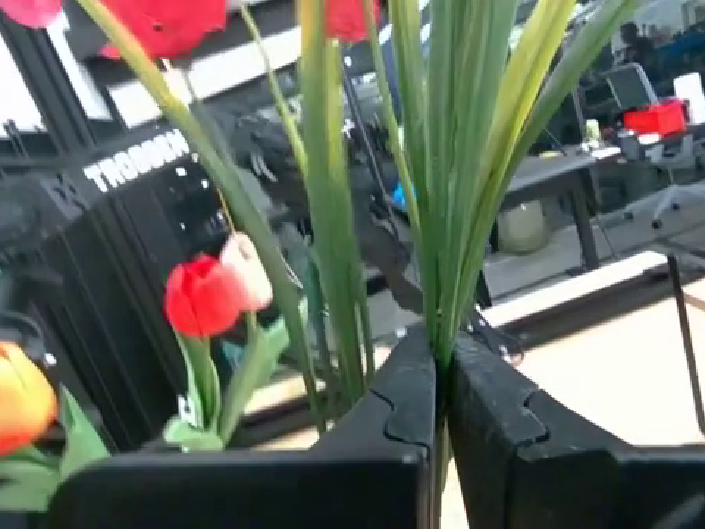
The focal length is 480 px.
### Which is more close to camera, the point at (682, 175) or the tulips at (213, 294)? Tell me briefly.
The tulips at (213, 294).

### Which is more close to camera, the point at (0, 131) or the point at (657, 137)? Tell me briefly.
The point at (657, 137).

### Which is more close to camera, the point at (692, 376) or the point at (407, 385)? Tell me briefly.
The point at (407, 385).

